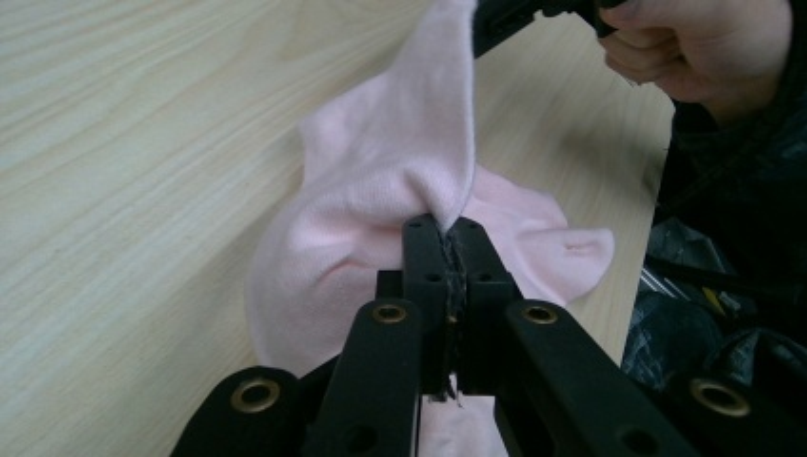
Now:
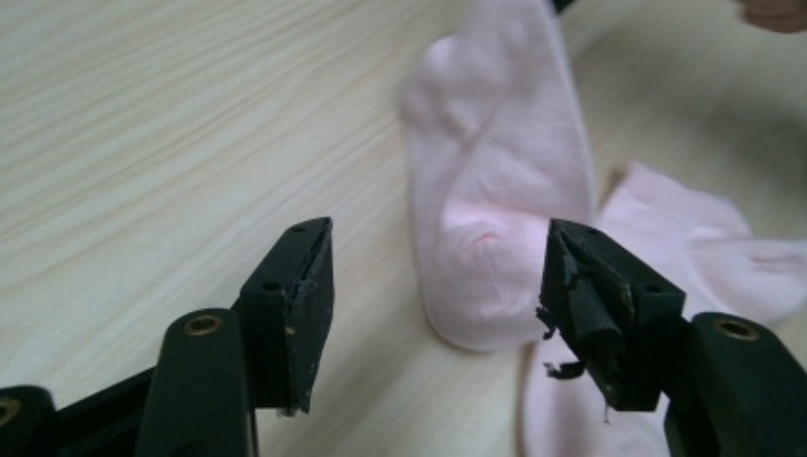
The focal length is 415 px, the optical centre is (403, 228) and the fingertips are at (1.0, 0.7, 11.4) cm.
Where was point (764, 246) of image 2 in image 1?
[574, 235]
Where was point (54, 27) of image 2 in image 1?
out of view
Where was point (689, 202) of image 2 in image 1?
[520, 199]
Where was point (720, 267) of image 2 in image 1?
[541, 254]
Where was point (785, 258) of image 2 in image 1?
[588, 243]
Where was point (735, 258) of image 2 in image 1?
[553, 245]
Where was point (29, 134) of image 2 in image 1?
out of view
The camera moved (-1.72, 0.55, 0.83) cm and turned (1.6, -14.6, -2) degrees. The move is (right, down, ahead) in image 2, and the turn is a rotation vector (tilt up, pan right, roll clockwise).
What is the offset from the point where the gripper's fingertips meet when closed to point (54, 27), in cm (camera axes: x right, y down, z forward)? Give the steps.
Same point in image 1: out of view, so can't triangulate
Estimated depth ≈ 17.8 cm
Right of the camera ≈ -15.1 cm
Down from the camera ≈ -8.7 cm
From the fingertips = (right, down, depth) - fingertips = (-15.1, -8.7, 17.8) - (1.0, 0.7, 11.4) = (-16.1, -9.4, 6.4) cm
Between the fingers? no
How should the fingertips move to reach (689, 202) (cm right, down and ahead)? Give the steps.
Same point in image 1: (520, 199)
Lens distortion: too large to triangulate
Estimated depth ≈ 20.1 cm
Right of the camera ≈ 14.0 cm
Down from the camera ≈ -1.3 cm
From the fingertips = (right, down, depth) - fingertips = (14.0, -1.3, 20.1) - (1.0, 0.7, 11.4) = (13.0, -2.0, 8.7) cm
Between the fingers? no
